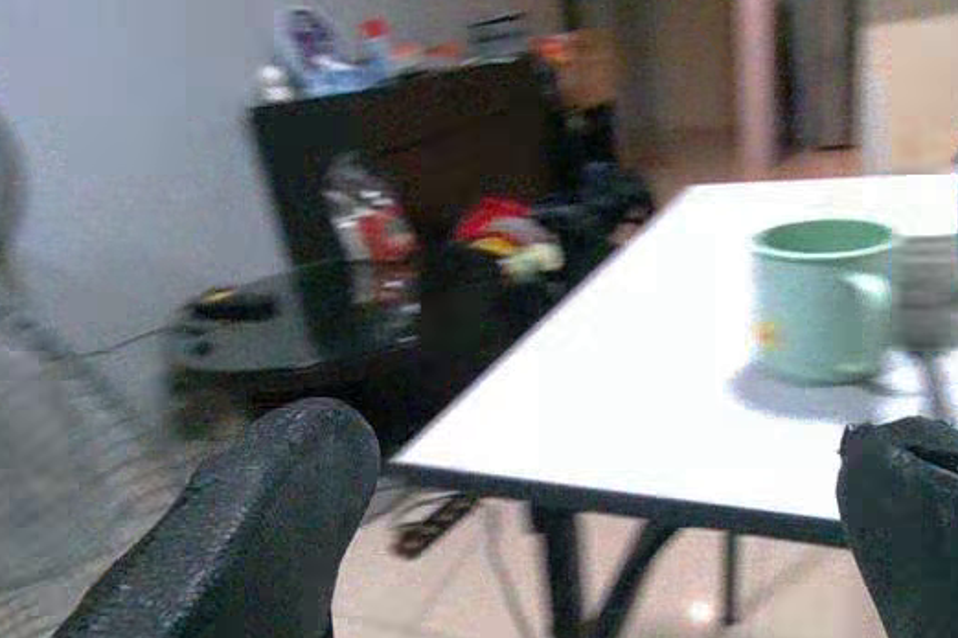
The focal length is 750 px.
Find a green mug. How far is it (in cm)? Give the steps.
Location: (824, 295)
Edges: (754, 301), (890, 301)
Apparent size = 890 - 754 = 136 px
True size ≈ 7.4 cm
Distance = focal length * true size / apparent size = 750 * 7.4 / 136 = 40.8 cm
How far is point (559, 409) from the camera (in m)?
0.459
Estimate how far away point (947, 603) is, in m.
0.075
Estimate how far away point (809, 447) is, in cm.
37.7
